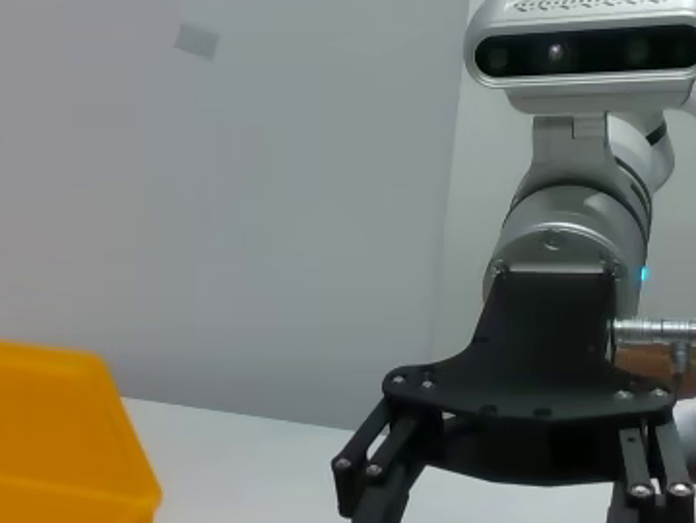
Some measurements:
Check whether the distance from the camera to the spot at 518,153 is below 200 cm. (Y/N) N
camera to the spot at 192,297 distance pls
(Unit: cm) approximately 93.0 cm
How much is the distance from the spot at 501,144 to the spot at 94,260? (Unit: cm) approximately 202.5 cm
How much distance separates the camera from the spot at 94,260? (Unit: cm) approximately 92.0 cm
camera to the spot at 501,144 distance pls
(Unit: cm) approximately 284.5 cm
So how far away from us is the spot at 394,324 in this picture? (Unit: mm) approximately 942 mm
